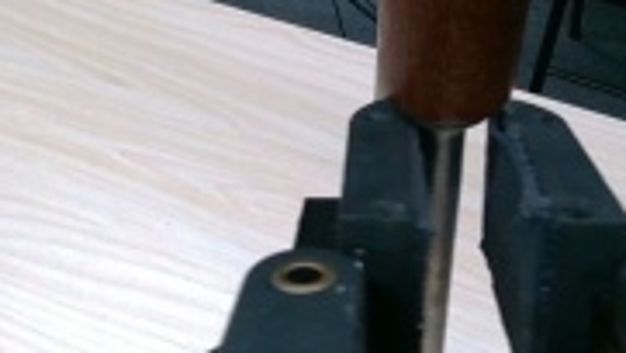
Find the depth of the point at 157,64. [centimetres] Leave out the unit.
55.3
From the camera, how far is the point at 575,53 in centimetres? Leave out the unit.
153.0
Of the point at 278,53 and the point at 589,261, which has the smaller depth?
point at 589,261
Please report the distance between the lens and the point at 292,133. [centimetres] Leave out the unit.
50.0
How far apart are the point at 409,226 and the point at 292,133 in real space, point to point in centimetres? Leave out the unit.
42.6
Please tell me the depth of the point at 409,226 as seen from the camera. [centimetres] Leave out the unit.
7.6
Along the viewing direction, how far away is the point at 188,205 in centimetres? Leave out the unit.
46.0
